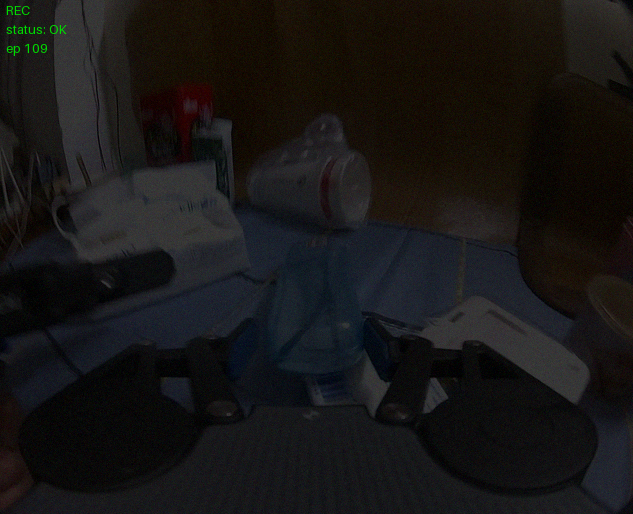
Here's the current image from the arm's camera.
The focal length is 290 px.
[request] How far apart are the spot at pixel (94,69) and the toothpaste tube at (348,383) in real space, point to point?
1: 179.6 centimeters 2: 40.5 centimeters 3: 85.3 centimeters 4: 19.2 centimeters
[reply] 3
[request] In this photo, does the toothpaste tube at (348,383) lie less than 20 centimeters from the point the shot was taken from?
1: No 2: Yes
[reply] 2
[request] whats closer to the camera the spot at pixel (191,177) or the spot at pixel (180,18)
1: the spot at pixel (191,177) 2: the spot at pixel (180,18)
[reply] 1
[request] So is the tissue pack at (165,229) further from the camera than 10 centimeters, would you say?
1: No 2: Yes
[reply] 2
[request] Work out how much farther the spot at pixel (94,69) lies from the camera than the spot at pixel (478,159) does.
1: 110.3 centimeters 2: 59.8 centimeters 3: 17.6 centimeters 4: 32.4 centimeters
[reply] 3
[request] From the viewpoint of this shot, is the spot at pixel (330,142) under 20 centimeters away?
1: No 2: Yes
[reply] 1
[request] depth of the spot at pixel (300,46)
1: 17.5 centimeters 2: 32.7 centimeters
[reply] 2
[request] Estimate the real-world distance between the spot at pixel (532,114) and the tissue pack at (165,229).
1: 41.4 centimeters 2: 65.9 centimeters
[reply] 1
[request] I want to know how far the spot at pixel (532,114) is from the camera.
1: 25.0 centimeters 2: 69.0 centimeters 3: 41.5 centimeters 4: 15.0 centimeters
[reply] 1
